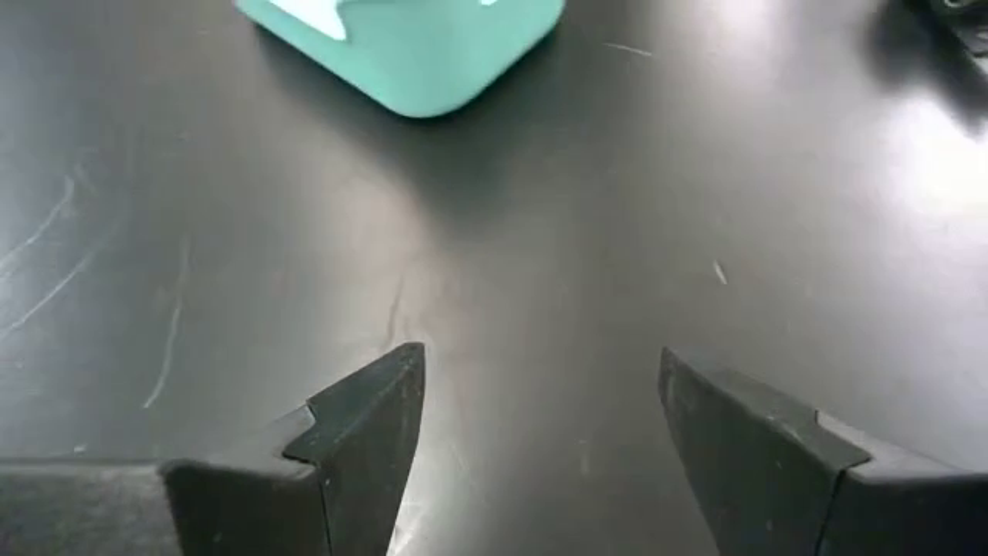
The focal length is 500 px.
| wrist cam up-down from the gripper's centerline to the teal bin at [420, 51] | up: 7.7 centimetres |
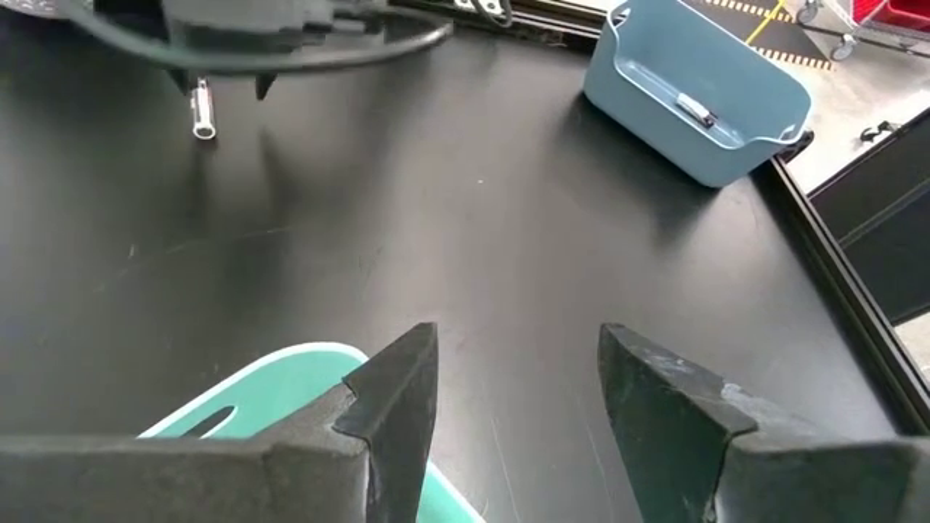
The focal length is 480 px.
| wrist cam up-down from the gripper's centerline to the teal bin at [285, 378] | down: 5.9 centimetres |
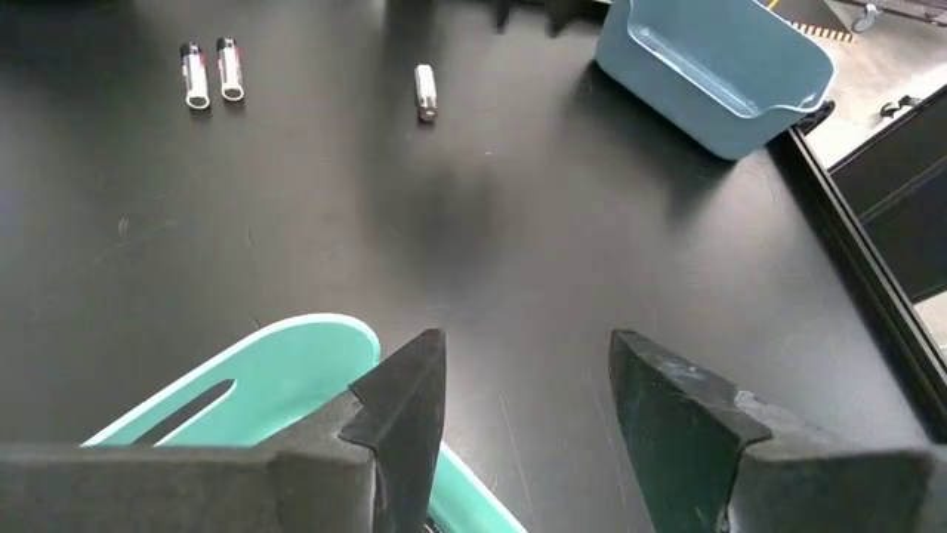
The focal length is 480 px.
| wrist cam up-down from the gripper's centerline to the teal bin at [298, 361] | down: 5.3 centimetres |
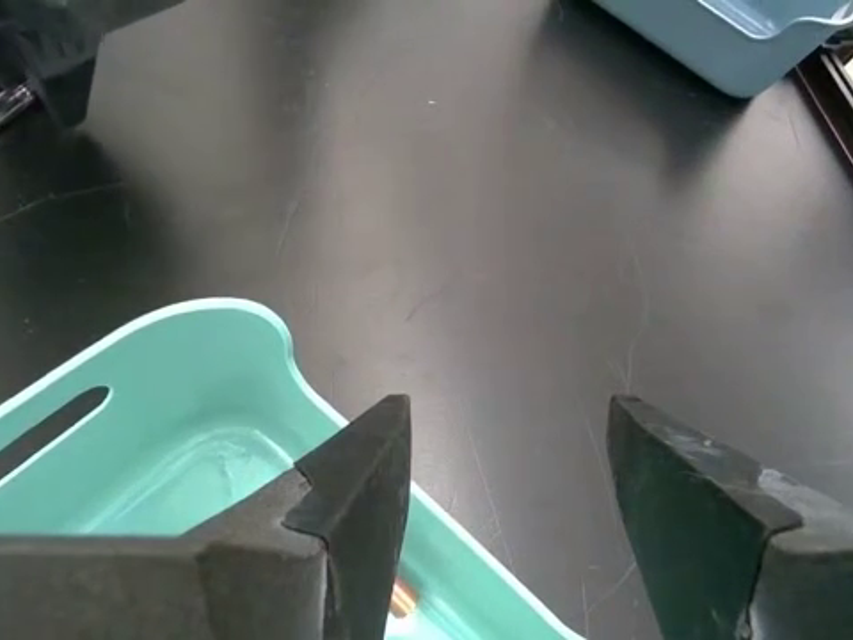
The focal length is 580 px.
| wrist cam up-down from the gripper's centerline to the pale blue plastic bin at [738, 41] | up: 9.9 centimetres |
